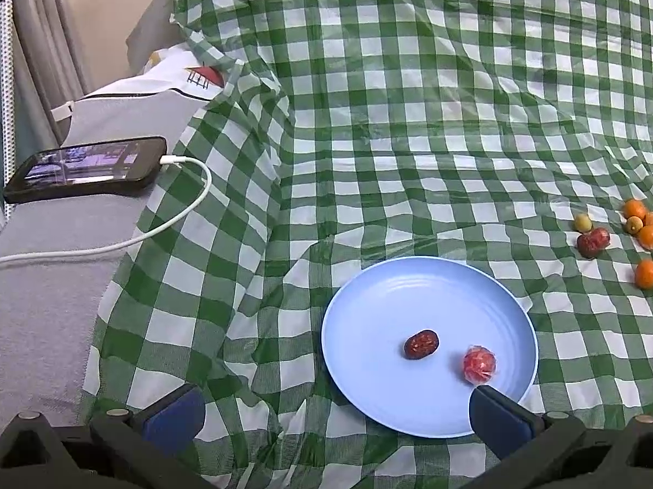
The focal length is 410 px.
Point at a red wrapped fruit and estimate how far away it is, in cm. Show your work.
Position in the image: (479, 364)
Edge pixels: (468, 382), (487, 349)
Apparent size = √((487 - 468)² + (382 - 349)²) = 38 px
Physical size ≈ 3.3 cm
Depth = focal length × physical size / apparent size = 410 × 3.3 / 38 = 35.6 cm
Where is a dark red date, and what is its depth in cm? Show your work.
Position in the image: (421, 344)
Edge pixels: (404, 354), (437, 336)
Apparent size = √((437 - 404)² + (354 - 336)²) = 38 px
Physical size ≈ 3.5 cm
Depth = focal length × physical size / apparent size = 410 × 3.5 / 38 = 37.8 cm
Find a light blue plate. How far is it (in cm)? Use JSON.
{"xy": [380, 308], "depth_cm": 40.2}
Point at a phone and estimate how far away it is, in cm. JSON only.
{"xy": [87, 174], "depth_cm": 29.7}
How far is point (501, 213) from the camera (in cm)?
51.1
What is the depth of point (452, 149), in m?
0.614
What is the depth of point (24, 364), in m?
0.192
